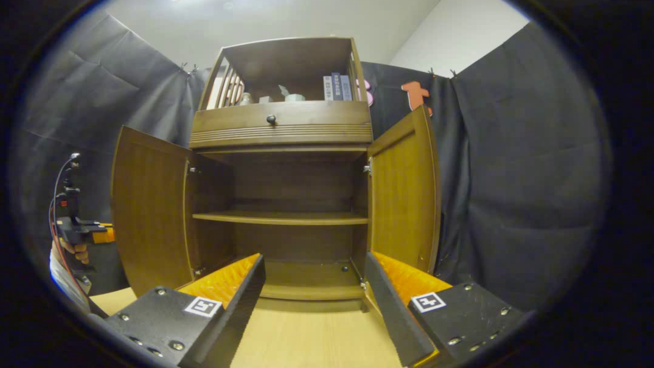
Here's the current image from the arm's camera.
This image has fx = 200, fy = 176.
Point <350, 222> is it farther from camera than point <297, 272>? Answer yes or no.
no
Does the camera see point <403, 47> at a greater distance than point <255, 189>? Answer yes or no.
yes
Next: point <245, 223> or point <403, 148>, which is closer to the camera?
point <403, 148>
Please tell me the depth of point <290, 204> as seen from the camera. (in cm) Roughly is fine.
86 cm
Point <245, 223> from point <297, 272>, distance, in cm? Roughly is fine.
34 cm
